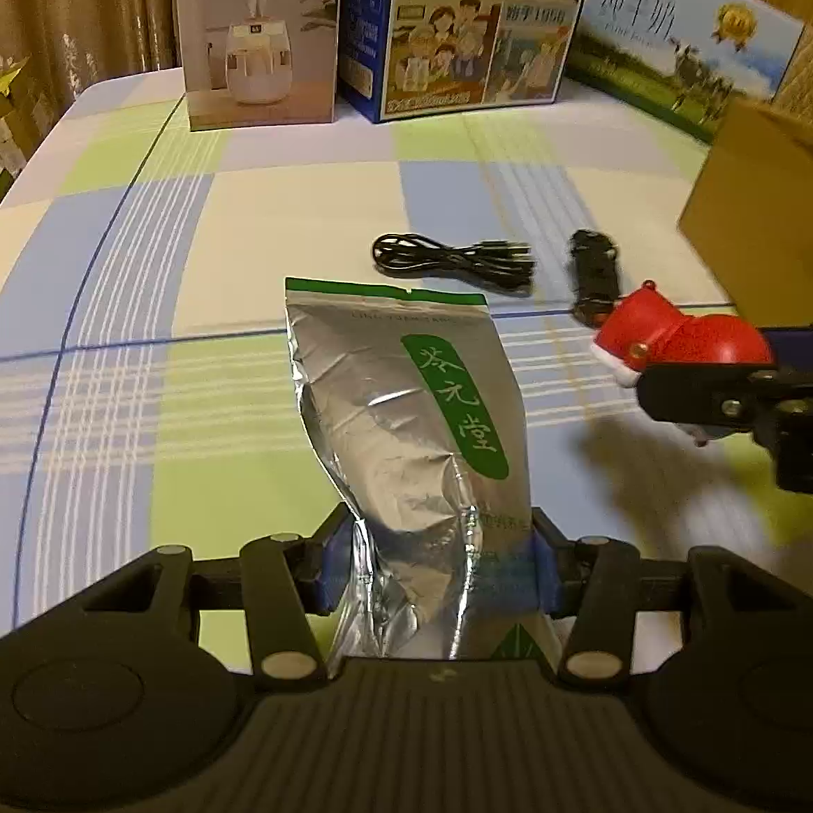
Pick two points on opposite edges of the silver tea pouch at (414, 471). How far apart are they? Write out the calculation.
Actual span: about 5.3 cm
Edges: (334, 482), (525, 457)
Span in the image = sqrt((525 - 334)^2 + (482 - 457)^2) = 193 px
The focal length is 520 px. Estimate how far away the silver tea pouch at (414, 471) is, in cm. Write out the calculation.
Depth = focal length * actual span / span in the image = 520 * 5.3 / 193 = 14.3 cm
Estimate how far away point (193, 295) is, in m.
0.28
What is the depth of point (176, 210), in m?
0.32
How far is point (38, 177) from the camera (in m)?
0.33
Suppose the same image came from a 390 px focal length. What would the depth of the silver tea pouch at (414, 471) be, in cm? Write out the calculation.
Depth = focal length * actual span / span in the image = 390 * 5.3 / 193 = 10.7 cm
